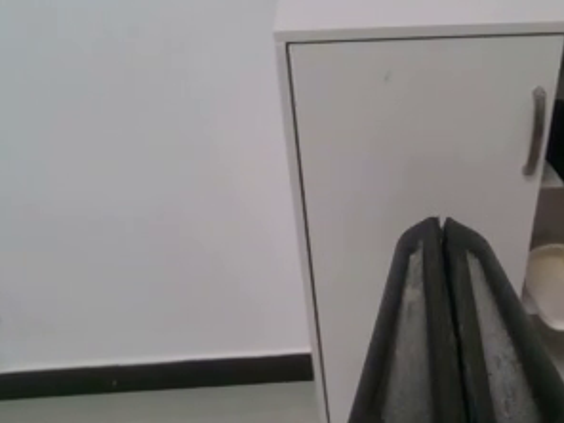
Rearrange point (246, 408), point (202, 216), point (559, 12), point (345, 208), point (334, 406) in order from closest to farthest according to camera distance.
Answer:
point (559, 12) < point (345, 208) < point (334, 406) < point (202, 216) < point (246, 408)

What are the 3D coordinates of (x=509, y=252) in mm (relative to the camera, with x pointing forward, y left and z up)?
(728, -277, -49)

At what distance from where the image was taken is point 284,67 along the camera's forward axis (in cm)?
59.2

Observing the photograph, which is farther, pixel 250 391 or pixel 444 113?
pixel 250 391

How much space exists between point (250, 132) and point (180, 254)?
0.280 metres

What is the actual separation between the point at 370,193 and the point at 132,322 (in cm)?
71.8

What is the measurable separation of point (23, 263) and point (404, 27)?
85.4 centimetres

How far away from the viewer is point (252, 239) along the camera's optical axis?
3.675ft

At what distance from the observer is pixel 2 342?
1.291 m

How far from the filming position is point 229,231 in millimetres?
1110

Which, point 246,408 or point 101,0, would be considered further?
point 246,408

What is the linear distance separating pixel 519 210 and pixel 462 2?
24.0cm

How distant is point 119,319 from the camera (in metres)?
1.243

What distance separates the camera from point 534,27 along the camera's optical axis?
0.570 meters

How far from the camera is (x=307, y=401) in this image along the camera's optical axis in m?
1.265

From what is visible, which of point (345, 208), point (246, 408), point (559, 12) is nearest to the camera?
point (559, 12)

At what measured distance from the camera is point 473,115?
63.1cm

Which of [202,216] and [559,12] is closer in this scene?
[559,12]

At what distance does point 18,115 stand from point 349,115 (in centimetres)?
58.4

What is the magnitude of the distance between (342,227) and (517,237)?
0.701 feet

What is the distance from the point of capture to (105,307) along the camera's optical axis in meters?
1.228

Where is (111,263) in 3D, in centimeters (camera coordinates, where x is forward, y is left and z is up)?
(116.4, 29.5, -9.6)

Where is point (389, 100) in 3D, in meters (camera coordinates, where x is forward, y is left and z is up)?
(0.624, -0.108, 0.110)
